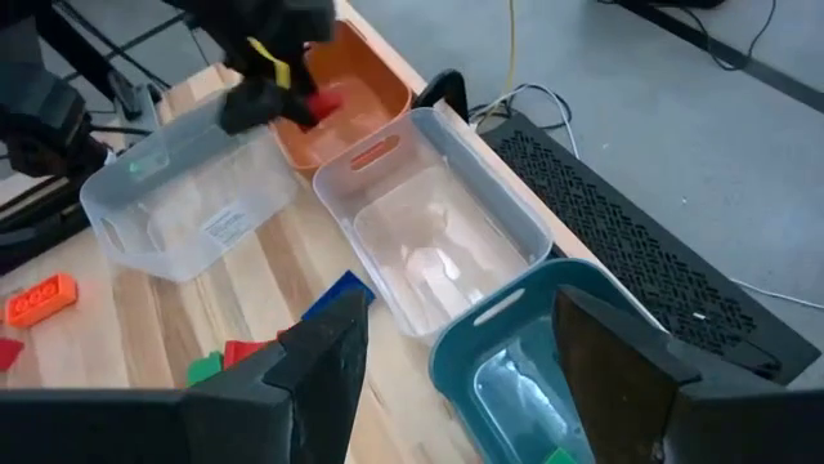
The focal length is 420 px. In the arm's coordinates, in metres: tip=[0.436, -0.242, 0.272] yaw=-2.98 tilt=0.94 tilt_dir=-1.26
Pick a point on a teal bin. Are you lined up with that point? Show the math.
Teal bin: pixel (496, 374)
Where the gripper would land if lowered vertically: (497, 435)
Gap right in the image ~ 0.004 m
Gap up in the image ~ 0.047 m
Image right, in the arm's axes = (cos(yaw), sin(yaw)) = (cos(-2.98), sin(-2.98)) = (-0.987, -0.161)
Image up, in the arm's axes = (-sin(yaw), cos(yaw)) = (0.161, -0.987)
Move = gap right * image right + gap up * image up = 0.004 * (-0.987, -0.161) + 0.047 * (0.161, -0.987) = (0.004, -0.047) m
New position = tip + move = (0.436, -0.242) + (0.004, -0.047) = (0.440, -0.289) m
Distance to move = sqrt(0.004**2 + (-0.047)**2) = 0.047 m
Lined up (within 0.02 m)? 0.047 >= 0.02, so no
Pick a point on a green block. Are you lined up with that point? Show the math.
Green block: pixel (204, 366)
Where the gripper would land if lowered vertically: (497, 435)
Gap right in the image ~ -0.258 m
Gap up in the image ~ 0.058 m
Image right, in the arm's axes = (cos(yaw), sin(yaw)) = (cos(-2.98), sin(-2.98)) = (-0.987, -0.161)
Image up, in the arm's axes = (-sin(yaw), cos(yaw)) = (0.161, -0.987)
Move = gap right * image right + gap up * image up = -0.258 * (-0.987, -0.161) + 0.058 * (0.161, -0.987) = (0.264, -0.016) m
New position = tip + move = (0.436, -0.242) + (0.264, -0.016) = (0.700, -0.258) m
Distance to move = sqrt(0.264**2 + (-0.016)**2) = 0.264 m
Lined up (within 0.02 m)? 0.264 >= 0.02, so no
